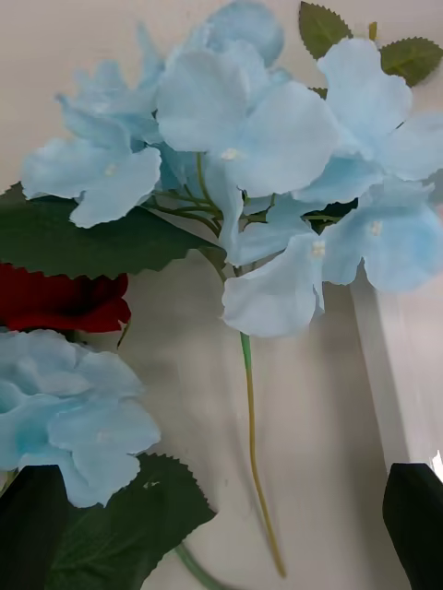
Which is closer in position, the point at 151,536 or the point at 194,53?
the point at 194,53

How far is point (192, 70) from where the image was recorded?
0.348ft

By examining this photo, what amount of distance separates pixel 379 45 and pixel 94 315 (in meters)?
0.224

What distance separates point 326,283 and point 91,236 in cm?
14.2

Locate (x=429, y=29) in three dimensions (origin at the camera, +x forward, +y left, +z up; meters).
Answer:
(0.216, -0.128, 0.161)

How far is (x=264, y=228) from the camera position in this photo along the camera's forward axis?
12.4cm

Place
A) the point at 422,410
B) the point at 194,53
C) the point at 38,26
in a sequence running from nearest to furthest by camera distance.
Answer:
the point at 194,53 < the point at 422,410 < the point at 38,26

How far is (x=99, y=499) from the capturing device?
0.130 meters

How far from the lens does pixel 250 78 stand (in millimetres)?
109

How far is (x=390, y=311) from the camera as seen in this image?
0.584 ft

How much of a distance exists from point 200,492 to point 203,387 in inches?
2.41

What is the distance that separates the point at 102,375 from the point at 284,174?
108 millimetres

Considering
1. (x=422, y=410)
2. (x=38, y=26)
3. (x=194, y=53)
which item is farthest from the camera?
(x=38, y=26)

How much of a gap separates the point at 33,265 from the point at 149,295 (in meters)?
0.094

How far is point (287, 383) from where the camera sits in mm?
213

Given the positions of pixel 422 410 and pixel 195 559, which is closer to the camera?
pixel 422 410

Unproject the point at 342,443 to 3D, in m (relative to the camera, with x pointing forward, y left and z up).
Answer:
(0.216, -0.076, -0.089)

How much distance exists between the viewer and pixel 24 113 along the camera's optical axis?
20.0 centimetres

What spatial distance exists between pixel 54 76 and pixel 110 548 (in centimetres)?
24.8

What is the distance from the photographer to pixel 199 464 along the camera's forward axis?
0.689 ft

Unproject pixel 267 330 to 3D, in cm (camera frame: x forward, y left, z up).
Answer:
(12.1, -1.7, -1.1)

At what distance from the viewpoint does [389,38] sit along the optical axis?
0.213 m

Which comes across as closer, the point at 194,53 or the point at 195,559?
the point at 194,53
